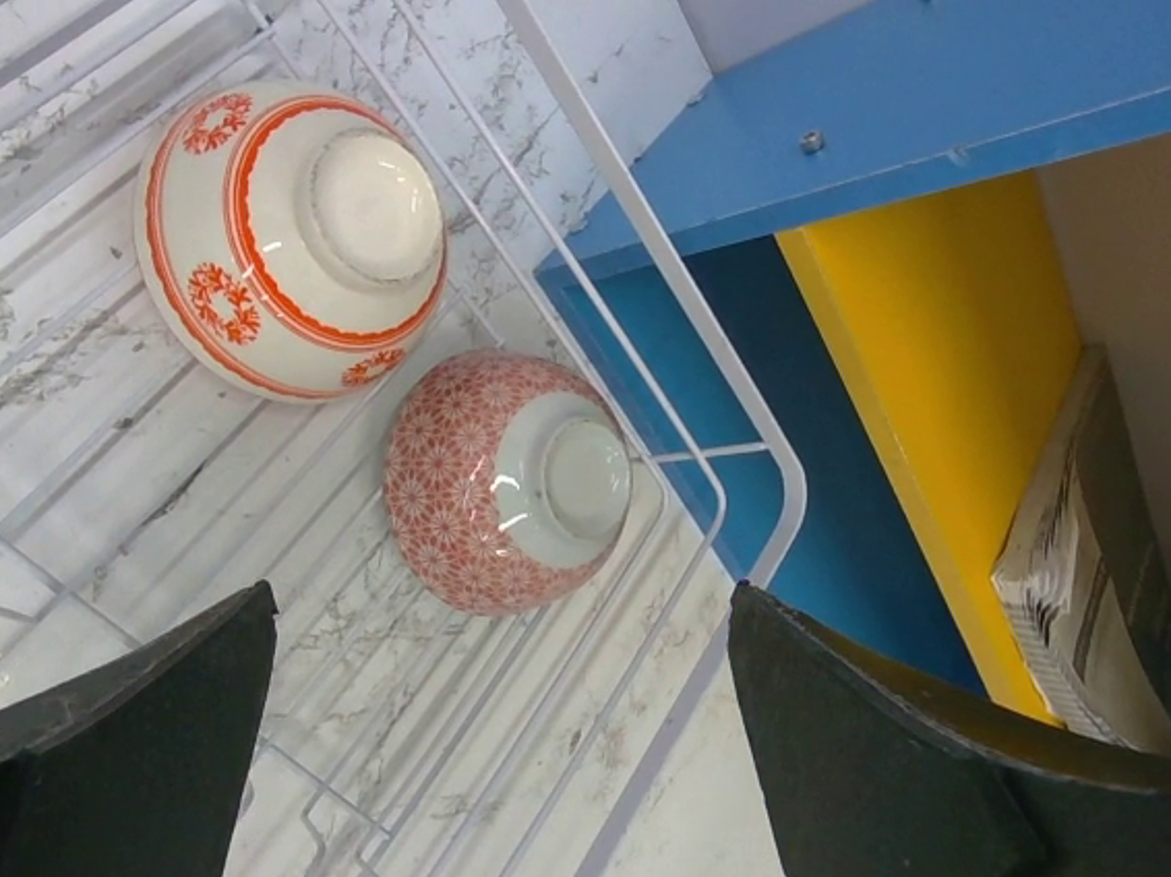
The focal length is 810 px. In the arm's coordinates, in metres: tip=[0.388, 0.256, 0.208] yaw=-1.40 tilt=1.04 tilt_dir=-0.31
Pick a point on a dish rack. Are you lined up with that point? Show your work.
Dish rack: pixel (65, 489)
Going straight down, the gripper lands at: (184, 558)
Gap right in the picture ≈ -0.039 m
Gap up in the picture ≈ 0.026 m
Picture right, in the arm's axes = (cos(yaw), sin(yaw)) = (cos(-1.40), sin(-1.40)) = (0.170, -0.985)
Picture up, in the arm's axes = (-sin(yaw), cos(yaw)) = (0.985, 0.170)
Move = gap right × picture right + gap up × picture up = -0.039 × (0.170, -0.985) + 0.026 × (0.985, 0.170) = (0.019, 0.043) m
Target = tip + move = (0.388, 0.256) + (0.019, 0.043) = (0.407, 0.299) m
Distance to move = √(0.019² + 0.043²) = 0.047 m
Lined up (within 0.02 m)? 0.047 ≥ 0.02, so no
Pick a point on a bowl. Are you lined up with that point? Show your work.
Bowl: pixel (290, 220)
Going straight down, the gripper lands at: (184, 558)
Gap right in the picture ≈ 0.010 m
Gap up in the picture ≈ 0.107 m
Picture right, in the arm's axes = (cos(yaw), sin(yaw)) = (cos(-1.40), sin(-1.40)) = (0.170, -0.985)
Picture up, in the arm's axes = (-sin(yaw), cos(yaw)) = (0.985, 0.170)
Move = gap right × picture right + gap up × picture up = 0.010 × (0.170, -0.985) + 0.107 × (0.985, 0.170) = (0.107, 0.008) m
Target = tip + move = (0.388, 0.256) + (0.107, 0.008) = (0.495, 0.264) m
Distance to move = √(0.107² + 0.008²) = 0.107 m
Lined up (within 0.02 m)? 0.107 ≥ 0.02, so no
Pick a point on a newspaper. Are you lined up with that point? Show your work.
Newspaper: pixel (1072, 555)
Going straight down, the gripper lands at: (184, 558)
Gap right in the picture ≈ 0.372 m
Gap up in the picture ≈ -0.009 m
Picture right, in the arm's axes = (cos(yaw), sin(yaw)) = (cos(-1.40), sin(-1.40)) = (0.170, -0.985)
Picture up, in the arm's axes = (-sin(yaw), cos(yaw)) = (0.985, 0.170)
Move = gap right × picture right + gap up × picture up = 0.372 × (0.170, -0.985) + (-0.009) × (0.985, 0.170) = (0.054, -0.368) m
Target = tip + move = (0.388, 0.256) + (0.054, -0.368) = (0.442, -0.112) m
Distance to move = √(0.054² + (-0.368)²) = 0.372 m
Lined up (within 0.02 m)? 0.372 ≥ 0.02, so no
